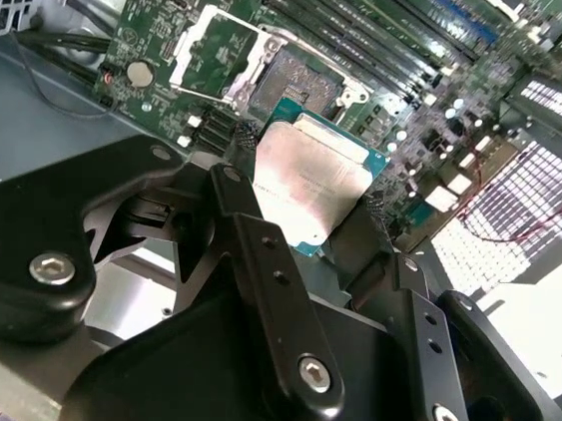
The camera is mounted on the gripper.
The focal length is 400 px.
Could you figure out which of the point at (129, 19) and the point at (365, 255) is farther away? -> The point at (129, 19) is more distant.
Okay, the point at (51, 10) versus the point at (506, 308): which one's closer to the camera? -> Pretty sure it's the point at (506, 308).
Please tell me the depth of the point at (408, 154) as seen from the camera. Roughly is fine. -> The camera is 0.35m from the point at (408, 154).
